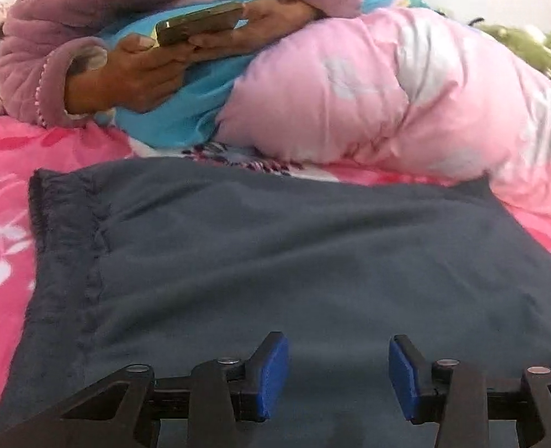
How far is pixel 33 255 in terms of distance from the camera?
0.230m

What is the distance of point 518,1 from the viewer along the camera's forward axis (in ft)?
6.478

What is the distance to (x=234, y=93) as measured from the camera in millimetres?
400

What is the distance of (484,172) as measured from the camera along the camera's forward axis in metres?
0.471

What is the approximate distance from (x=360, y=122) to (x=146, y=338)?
33.4 cm

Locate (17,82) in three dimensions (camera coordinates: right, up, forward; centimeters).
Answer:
(-33.0, 17.9, 42.8)

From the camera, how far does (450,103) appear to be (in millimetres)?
416

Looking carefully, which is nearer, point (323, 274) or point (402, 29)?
point (323, 274)

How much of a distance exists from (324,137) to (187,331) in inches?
11.77

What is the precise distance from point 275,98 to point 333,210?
0.158 metres

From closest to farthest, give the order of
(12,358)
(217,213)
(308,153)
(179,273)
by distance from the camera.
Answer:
(12,358) → (179,273) → (217,213) → (308,153)

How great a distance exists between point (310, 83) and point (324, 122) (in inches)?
1.71

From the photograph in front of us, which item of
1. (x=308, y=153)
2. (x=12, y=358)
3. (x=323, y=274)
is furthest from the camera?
(x=308, y=153)

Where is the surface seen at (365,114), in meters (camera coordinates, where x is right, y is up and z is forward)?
(0.092, 0.117, 0.422)

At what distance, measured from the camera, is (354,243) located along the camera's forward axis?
27.1 centimetres

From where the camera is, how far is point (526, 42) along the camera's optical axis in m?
0.519

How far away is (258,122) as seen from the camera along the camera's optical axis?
16.28 inches

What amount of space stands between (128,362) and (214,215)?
134 mm

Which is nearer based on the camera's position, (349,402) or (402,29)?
(349,402)

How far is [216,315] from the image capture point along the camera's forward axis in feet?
0.635

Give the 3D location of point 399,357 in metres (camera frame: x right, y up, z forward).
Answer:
(0.035, -0.039, 0.112)

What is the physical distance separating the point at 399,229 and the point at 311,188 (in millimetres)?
88
